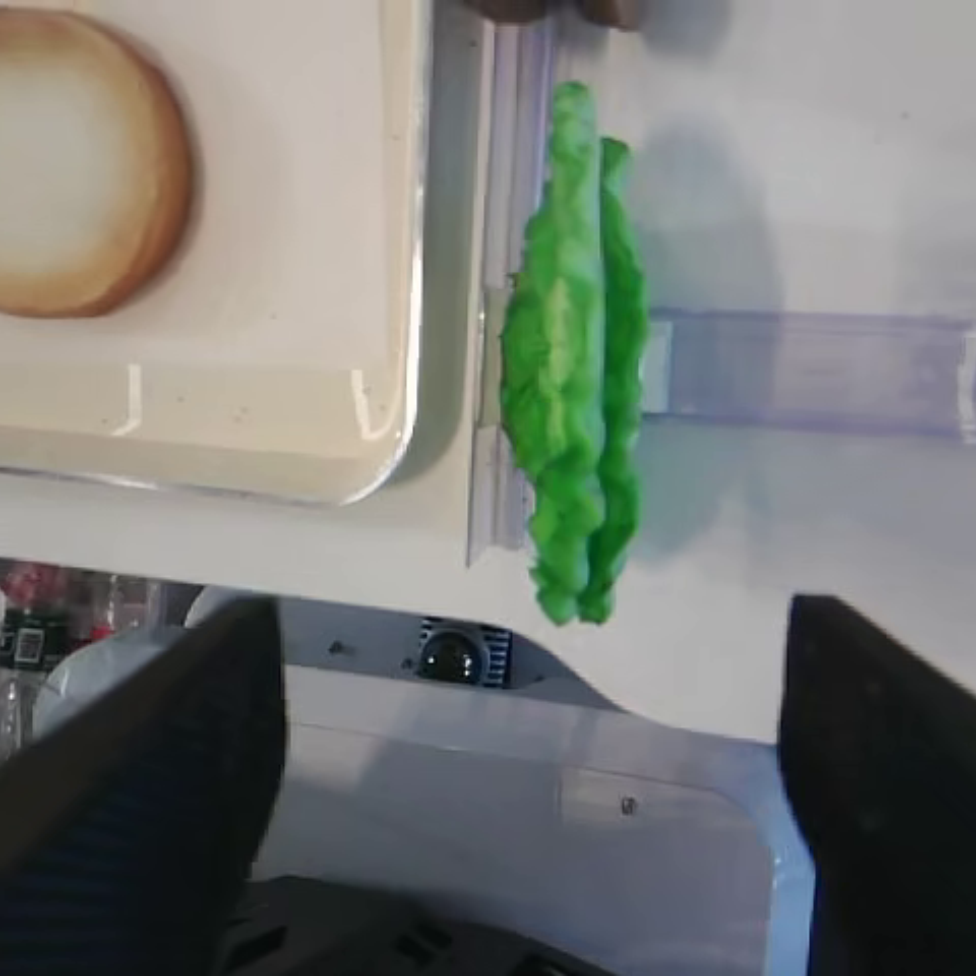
gripper-frame offset to the lettuce at (x=574, y=358) (cm)? Round it. Answer in JSON. Count right and down and forward as positive.
Answer:
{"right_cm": 1, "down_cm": -2, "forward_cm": 6}
